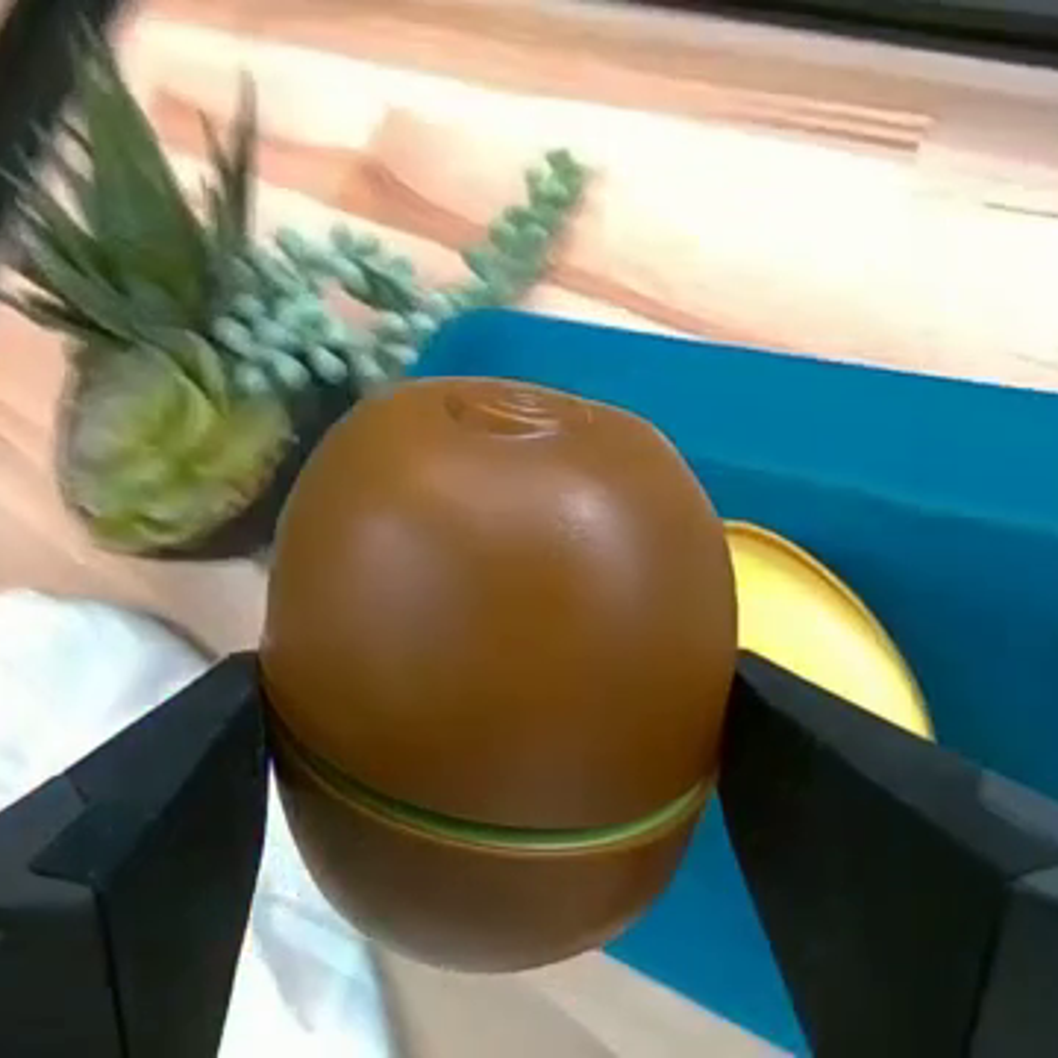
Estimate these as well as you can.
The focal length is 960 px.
width of the brown fruit at (x=501, y=618) in scene (centimetres): 4.5
the brown fruit at (x=501, y=618) camera range (centimetres): 8.4
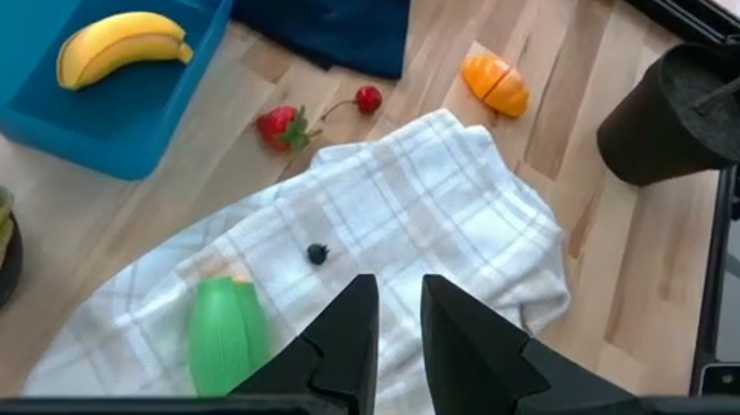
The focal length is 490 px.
width of the strawberry at (x=284, y=124) in scene (centimetres): 3.5
the strawberry at (x=284, y=124) camera range (centimetres): 37.3
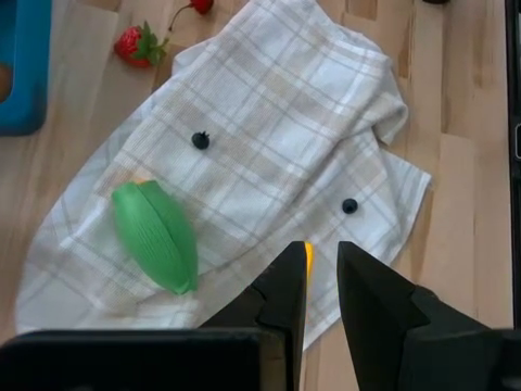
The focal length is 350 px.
width of the green pod in scene (centimetres): 4.5
the cloth at (x=284, y=86) camera range (centimetres): 34.1
